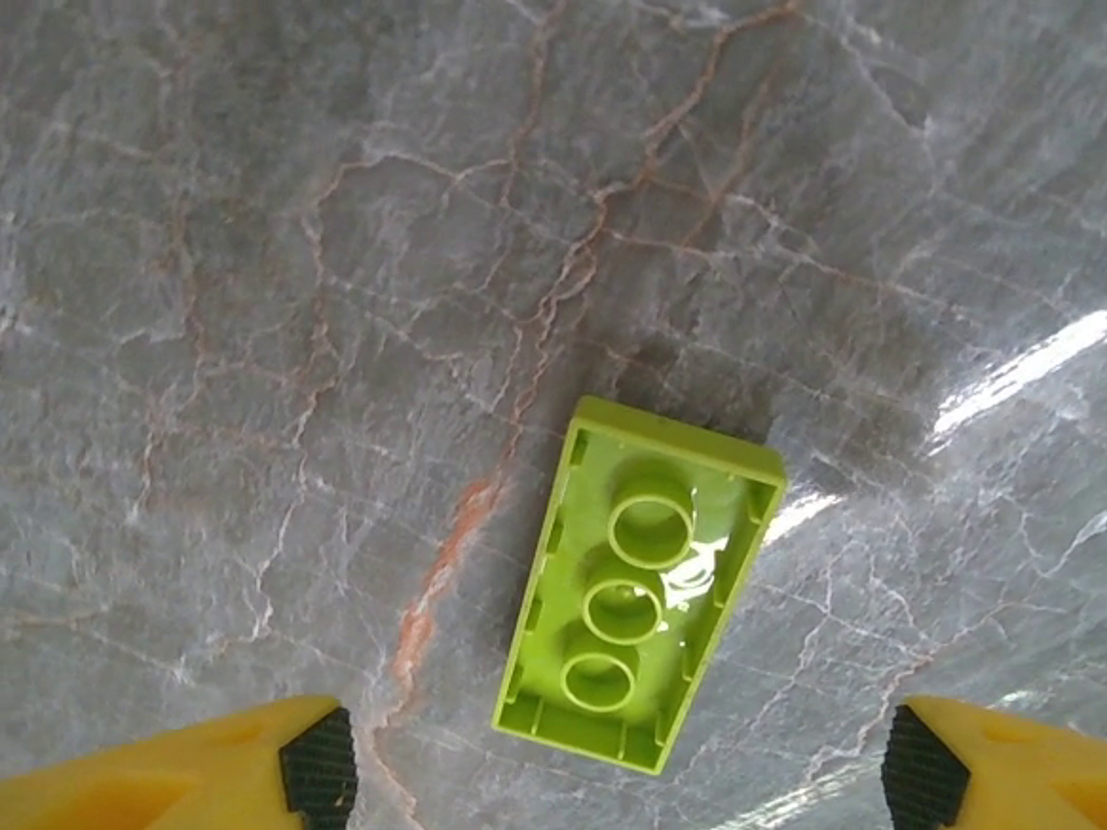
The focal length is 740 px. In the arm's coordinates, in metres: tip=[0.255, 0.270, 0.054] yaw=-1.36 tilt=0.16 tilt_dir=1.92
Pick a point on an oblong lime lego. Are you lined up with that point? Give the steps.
Oblong lime lego: at (640, 584)
Where the gripper would land: (644, 595)
Error right in the image ≈ -0.001 m
Error up in the image ≈ 0.002 m
Image right, in the arm's axes = (cos(yaw), sin(yaw)) = (cos(-1.36), sin(-1.36)) = (0.209, -0.978)
Image up, in the arm's axes = (-sin(yaw), cos(yaw)) = (0.978, 0.209)
Move = error right × image right + error up × image up = -0.001 × (0.209, -0.978) + 0.002 × (0.978, 0.209) = (0.002, 0.001) m
Target = tip + move = (0.255, 0.270) + (0.002, 0.001) = (0.257, 0.271) m
Length of the move = √(0.002² + 0.001²) = 0.002 m
Lined up (within 0.02 m)? 0.002 < 0.02, so yes
